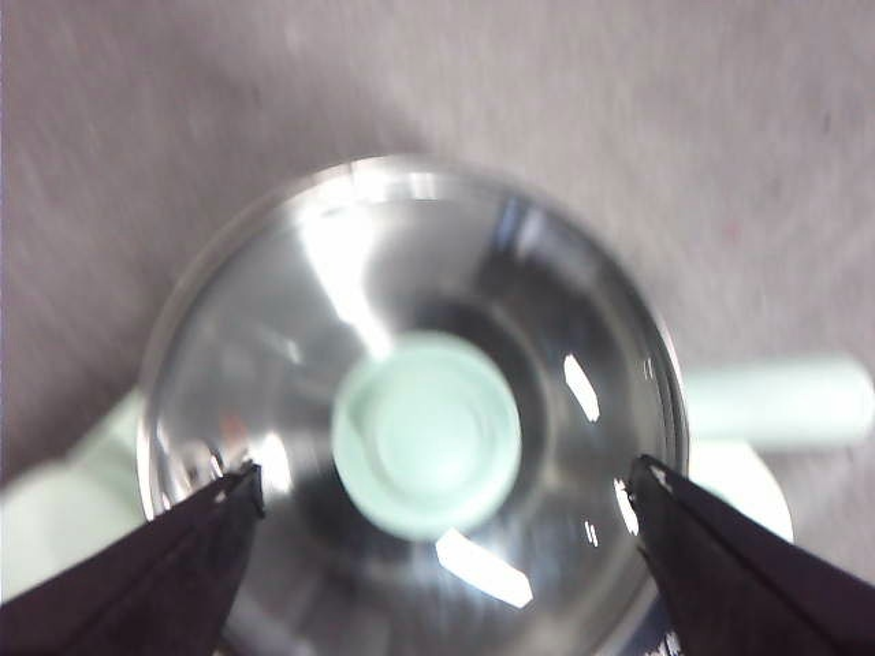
TCP correction for the lid located at [445, 379]: 2 mm to the left / 9 mm up
remaining stroke from the gripper tips to the lid located at [445, 379]: 27 mm
